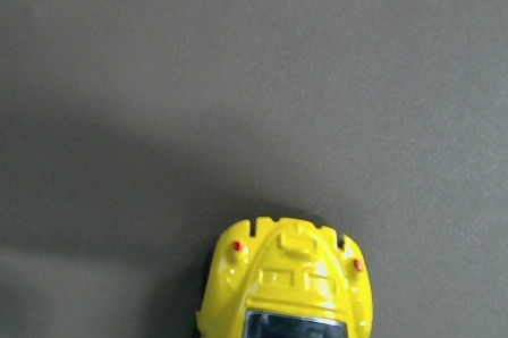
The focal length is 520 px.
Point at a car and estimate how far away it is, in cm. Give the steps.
Pixel: (286, 312)
Opposite edges: (200, 307), (372, 307)
Size in the image = 372 - 200 = 172 px
Physical size ≈ 4.7 cm
Depth = focal length × physical size / size in the image = 520 × 4.7 / 172 = 14.2 cm
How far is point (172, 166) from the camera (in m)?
0.155
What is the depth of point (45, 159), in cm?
15.5
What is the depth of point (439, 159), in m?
0.152
